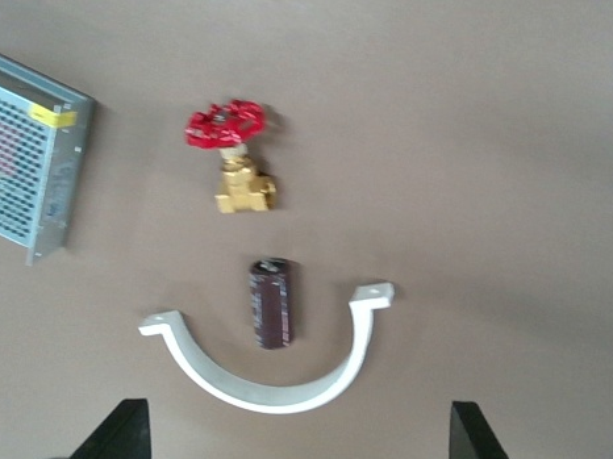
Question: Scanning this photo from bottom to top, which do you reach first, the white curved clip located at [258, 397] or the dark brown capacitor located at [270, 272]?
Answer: the white curved clip

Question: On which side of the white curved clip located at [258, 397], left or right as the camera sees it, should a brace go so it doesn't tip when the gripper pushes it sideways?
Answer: left

